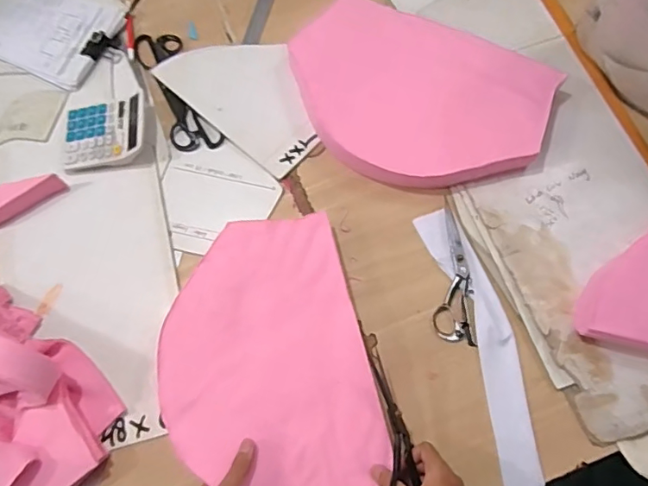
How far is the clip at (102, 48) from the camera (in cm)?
89.1
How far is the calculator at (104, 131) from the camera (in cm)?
82.1
